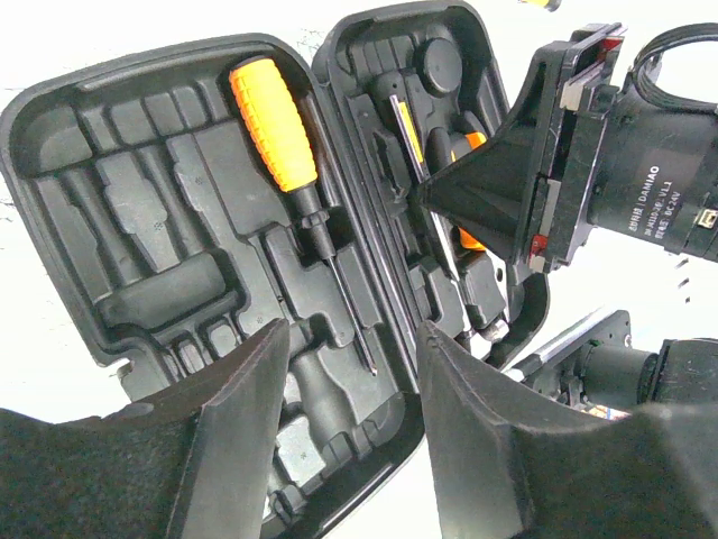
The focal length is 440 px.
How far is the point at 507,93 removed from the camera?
365 mm

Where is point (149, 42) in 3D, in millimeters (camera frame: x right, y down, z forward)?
(-101, -112, 206)

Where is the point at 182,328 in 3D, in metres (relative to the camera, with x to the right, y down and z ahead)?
(-0.084, 0.025, 0.204)

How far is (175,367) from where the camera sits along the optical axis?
0.195m

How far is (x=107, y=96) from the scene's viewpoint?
0.181 metres

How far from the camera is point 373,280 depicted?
25.6 cm

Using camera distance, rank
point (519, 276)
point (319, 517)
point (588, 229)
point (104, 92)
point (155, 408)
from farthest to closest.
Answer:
point (519, 276) > point (319, 517) > point (588, 229) > point (104, 92) > point (155, 408)

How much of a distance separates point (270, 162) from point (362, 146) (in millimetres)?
53

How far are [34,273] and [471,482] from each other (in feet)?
0.642

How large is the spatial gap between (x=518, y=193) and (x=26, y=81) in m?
0.223

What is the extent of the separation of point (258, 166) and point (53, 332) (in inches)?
4.75

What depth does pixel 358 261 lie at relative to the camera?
0.830 feet

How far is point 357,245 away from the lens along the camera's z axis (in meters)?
0.250

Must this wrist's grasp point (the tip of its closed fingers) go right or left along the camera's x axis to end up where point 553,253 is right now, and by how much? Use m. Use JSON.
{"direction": "right", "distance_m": 0.090}

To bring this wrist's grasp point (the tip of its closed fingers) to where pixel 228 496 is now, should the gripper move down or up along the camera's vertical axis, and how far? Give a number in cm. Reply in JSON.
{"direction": "down", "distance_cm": 2.4}

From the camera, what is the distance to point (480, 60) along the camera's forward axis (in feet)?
0.995

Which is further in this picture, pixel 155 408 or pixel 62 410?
pixel 62 410

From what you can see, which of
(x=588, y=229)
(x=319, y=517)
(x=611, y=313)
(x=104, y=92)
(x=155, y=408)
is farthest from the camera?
(x=611, y=313)

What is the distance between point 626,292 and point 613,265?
0.159ft

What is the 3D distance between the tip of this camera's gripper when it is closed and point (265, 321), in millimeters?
84

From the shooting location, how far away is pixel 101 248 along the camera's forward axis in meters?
0.179

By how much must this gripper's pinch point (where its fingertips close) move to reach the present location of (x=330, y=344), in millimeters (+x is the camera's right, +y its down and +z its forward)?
(-14, 21, 102)

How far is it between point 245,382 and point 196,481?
2.9 cm

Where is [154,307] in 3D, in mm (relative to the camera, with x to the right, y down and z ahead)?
(-97, 15, 203)

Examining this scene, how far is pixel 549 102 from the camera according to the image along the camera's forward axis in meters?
0.169

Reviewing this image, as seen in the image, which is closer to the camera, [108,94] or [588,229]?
[108,94]
